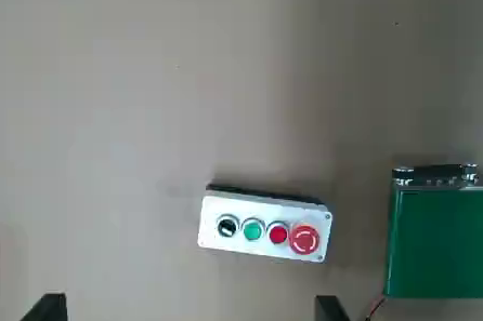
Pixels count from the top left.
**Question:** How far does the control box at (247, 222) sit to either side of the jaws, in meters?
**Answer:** Looks like 0.042 meters right.

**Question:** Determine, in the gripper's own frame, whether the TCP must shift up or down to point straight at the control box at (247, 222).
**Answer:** It's down in the gripper's frame.

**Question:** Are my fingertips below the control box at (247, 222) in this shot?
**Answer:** Yes.

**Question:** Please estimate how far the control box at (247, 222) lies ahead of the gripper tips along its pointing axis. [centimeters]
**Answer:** Around 38.2 centimeters to go.

